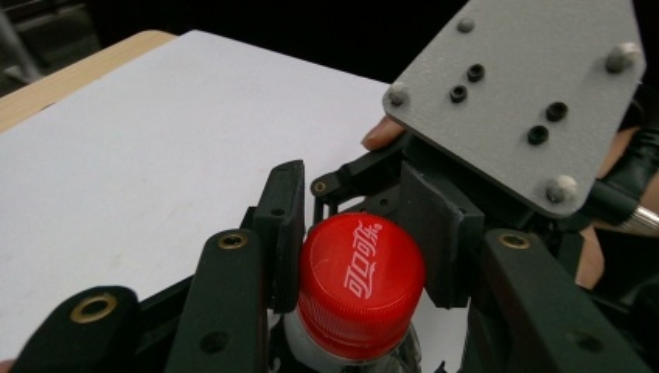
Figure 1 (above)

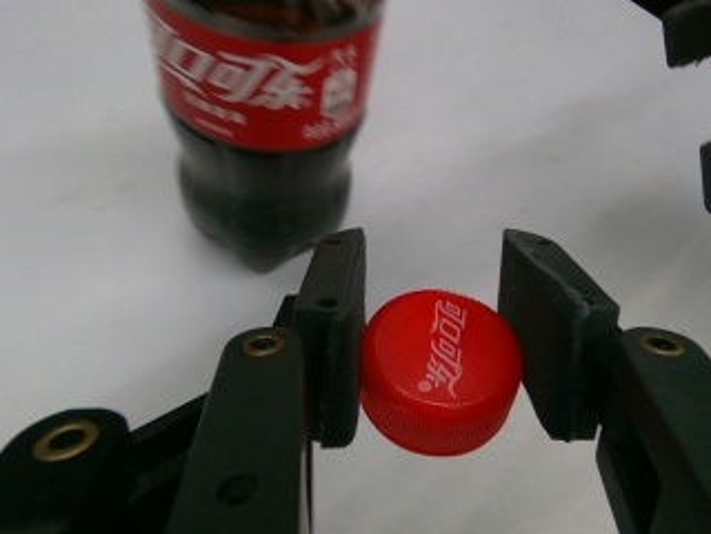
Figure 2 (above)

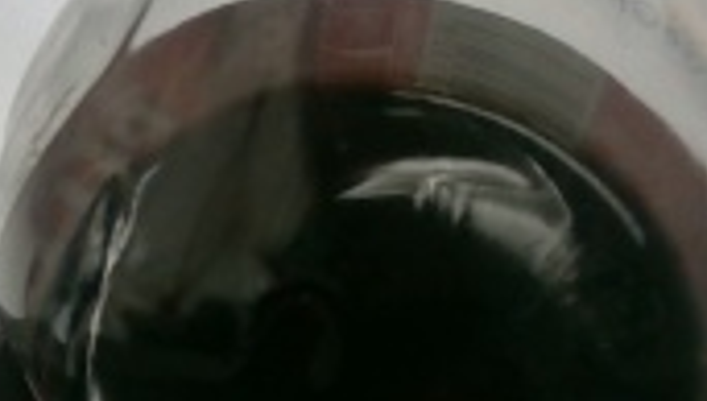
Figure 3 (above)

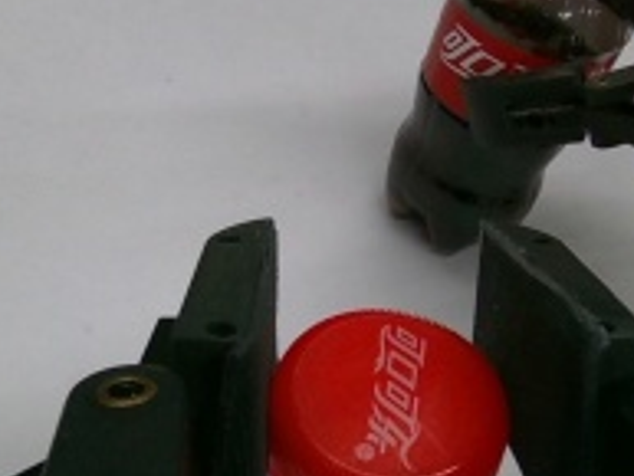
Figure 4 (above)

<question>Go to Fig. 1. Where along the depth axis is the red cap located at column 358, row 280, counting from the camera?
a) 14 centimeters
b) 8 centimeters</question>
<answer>b) 8 centimeters</answer>
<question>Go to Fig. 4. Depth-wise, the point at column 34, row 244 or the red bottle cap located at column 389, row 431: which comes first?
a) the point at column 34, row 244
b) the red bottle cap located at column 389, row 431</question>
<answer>b) the red bottle cap located at column 389, row 431</answer>
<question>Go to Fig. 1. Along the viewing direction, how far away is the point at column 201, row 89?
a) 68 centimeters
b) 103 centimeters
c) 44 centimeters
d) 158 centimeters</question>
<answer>c) 44 centimeters</answer>
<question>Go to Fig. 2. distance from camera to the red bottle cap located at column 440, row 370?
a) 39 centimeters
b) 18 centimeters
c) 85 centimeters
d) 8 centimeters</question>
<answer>d) 8 centimeters</answer>
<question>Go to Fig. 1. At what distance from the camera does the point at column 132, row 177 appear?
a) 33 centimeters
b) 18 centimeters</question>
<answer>a) 33 centimeters</answer>
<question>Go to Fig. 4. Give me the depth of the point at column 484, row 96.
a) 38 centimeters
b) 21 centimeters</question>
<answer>b) 21 centimeters</answer>
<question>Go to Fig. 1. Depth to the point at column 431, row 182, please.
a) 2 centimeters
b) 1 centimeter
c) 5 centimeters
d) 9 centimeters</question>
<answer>d) 9 centimeters</answer>
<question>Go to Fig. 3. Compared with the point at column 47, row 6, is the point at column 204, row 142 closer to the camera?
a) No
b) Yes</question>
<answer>b) Yes</answer>
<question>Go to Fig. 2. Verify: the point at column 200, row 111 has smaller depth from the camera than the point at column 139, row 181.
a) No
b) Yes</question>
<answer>b) Yes</answer>
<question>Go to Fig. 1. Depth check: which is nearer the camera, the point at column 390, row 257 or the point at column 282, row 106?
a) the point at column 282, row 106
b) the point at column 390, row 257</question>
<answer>b) the point at column 390, row 257</answer>
